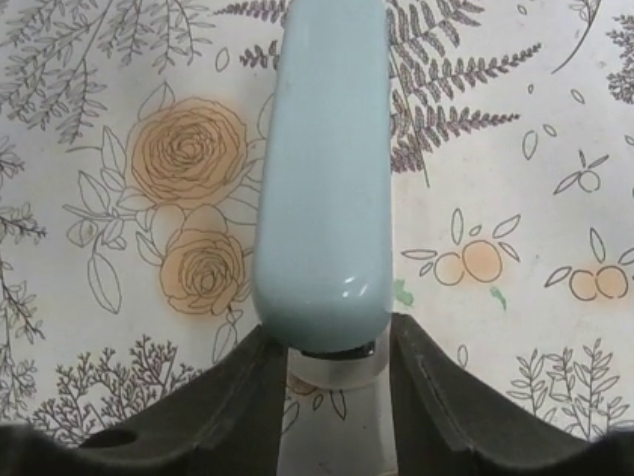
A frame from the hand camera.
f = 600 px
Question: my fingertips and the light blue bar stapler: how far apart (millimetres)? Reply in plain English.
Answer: 37 millimeters, roughly.

